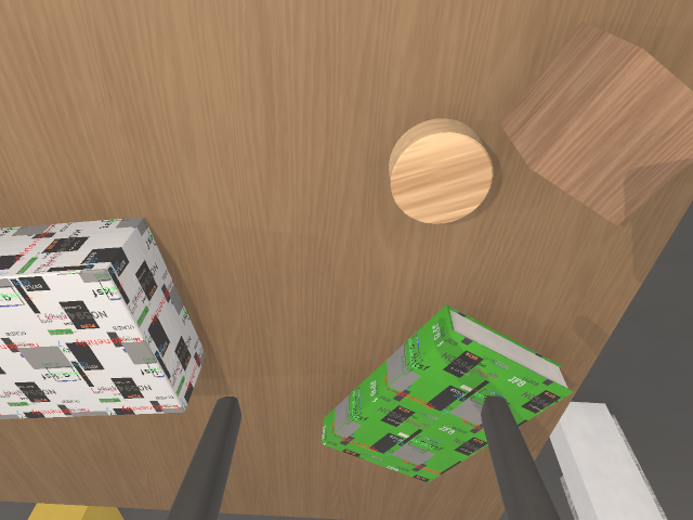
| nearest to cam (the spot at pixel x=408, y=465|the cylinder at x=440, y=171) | cylinder at x=440, y=171 |
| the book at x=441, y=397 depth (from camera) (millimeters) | 338 |
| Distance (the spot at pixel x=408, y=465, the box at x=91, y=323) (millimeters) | 293 |
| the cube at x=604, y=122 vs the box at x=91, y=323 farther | box |
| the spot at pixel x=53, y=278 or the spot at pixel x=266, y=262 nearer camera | spot at pixel x=53, y=278 |
